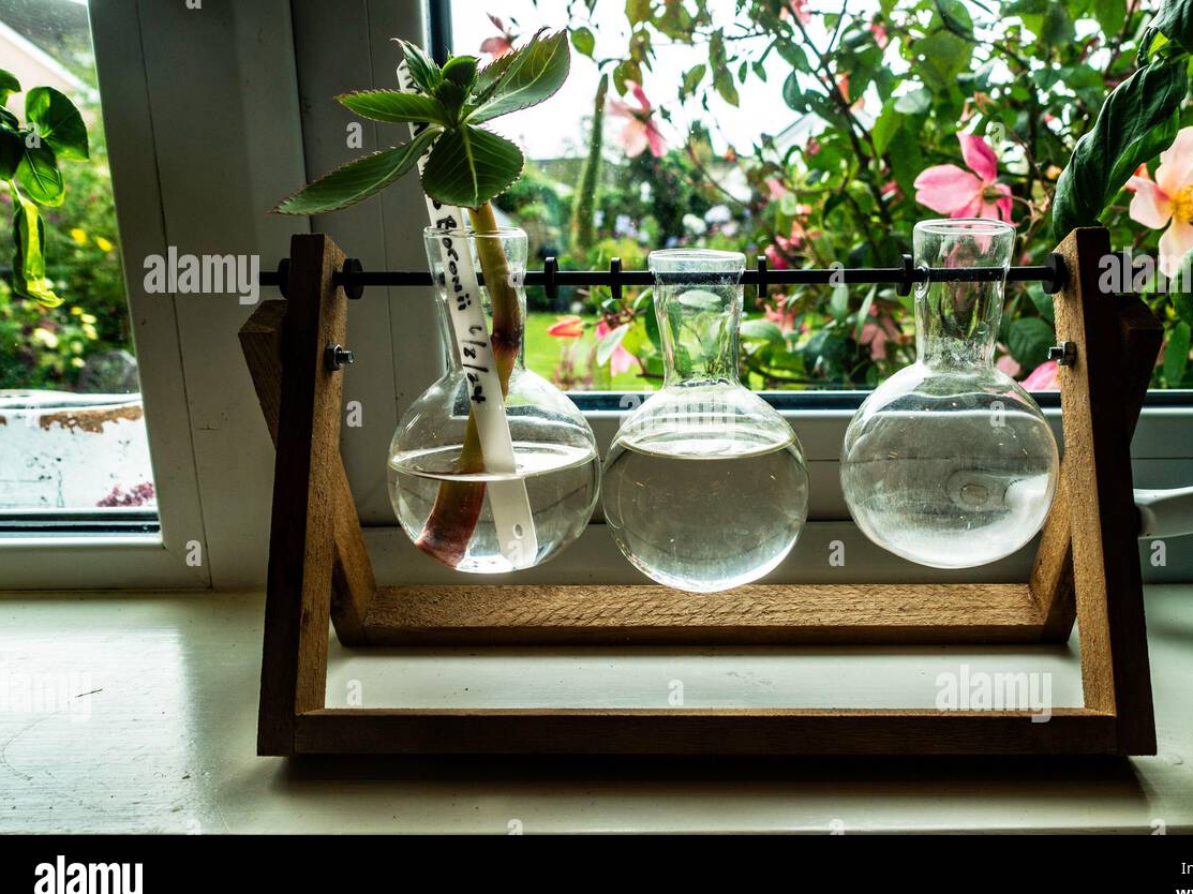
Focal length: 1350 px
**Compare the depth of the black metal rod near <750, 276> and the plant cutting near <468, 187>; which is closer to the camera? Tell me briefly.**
Closer: the plant cutting

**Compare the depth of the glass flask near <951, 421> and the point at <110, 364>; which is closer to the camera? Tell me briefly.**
Closer: the glass flask near <951, 421>

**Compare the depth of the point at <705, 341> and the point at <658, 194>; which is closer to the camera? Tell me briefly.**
Closer: the point at <705, 341>

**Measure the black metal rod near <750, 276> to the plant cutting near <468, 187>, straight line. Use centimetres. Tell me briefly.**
Approximately 10.8 cm.

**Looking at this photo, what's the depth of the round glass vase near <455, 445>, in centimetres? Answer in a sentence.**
It's about 43.9 cm away.

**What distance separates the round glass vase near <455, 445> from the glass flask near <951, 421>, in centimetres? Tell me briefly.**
Around 15.9 cm, point to point.

